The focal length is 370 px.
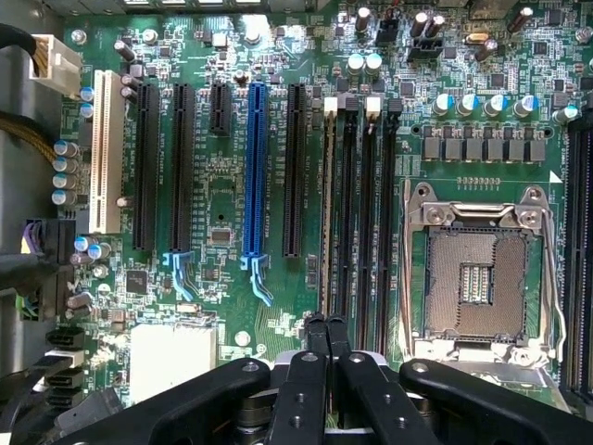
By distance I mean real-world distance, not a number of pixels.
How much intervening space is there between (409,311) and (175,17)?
0.205 meters

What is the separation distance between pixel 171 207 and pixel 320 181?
80 mm

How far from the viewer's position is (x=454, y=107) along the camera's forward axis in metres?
0.190

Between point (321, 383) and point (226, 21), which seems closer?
point (321, 383)

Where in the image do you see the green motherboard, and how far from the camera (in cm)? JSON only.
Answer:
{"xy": [232, 195], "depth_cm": 19.9}

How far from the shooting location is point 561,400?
0.579ft

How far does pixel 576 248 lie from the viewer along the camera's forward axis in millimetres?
181

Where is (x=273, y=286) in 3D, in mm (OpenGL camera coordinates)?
(-12, -32, -197)

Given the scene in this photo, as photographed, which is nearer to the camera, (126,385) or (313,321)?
(313,321)

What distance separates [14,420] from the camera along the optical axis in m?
0.164

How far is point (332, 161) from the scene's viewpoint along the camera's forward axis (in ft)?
0.626

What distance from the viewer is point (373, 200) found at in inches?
7.48

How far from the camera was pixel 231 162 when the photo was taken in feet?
0.654

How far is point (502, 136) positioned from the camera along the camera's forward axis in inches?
7.37

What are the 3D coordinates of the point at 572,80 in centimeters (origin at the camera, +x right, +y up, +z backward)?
(14.2, 7.5, -18.5)

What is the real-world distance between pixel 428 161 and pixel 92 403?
19.7 centimetres

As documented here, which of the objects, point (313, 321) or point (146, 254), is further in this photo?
point (146, 254)

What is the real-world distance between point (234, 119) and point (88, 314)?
5.43 inches
